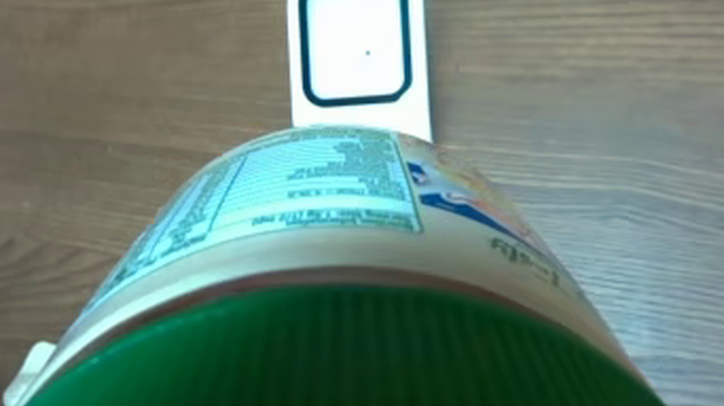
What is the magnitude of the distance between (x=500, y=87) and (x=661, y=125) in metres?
0.110

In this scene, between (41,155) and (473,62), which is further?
(41,155)

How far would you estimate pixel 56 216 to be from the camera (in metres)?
0.533

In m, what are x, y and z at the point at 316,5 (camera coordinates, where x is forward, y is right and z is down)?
(0.447, -0.030, -0.129)

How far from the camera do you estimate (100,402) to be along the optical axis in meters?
0.063

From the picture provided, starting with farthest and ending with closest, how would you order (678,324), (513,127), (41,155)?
(41,155) → (513,127) → (678,324)

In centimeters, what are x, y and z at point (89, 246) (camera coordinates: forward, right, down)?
(51.9, -20.7, 3.3)

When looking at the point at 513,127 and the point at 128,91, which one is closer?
the point at 513,127

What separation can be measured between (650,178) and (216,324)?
43.3 centimetres

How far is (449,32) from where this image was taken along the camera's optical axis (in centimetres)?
51.2

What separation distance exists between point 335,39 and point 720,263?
27.9 cm

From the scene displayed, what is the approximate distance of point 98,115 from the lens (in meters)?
0.554

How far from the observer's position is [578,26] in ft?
1.612

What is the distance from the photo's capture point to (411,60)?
439 mm

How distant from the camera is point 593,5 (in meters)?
0.493

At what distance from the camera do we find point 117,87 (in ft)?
1.836

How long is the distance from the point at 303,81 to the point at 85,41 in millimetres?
249

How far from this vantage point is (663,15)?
0.480 metres

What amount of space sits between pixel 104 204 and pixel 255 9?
19.6cm

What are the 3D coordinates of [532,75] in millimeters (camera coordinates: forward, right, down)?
(488, 121, -91)

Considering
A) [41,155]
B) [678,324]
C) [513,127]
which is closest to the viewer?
[678,324]

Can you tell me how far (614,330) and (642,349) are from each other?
19 millimetres
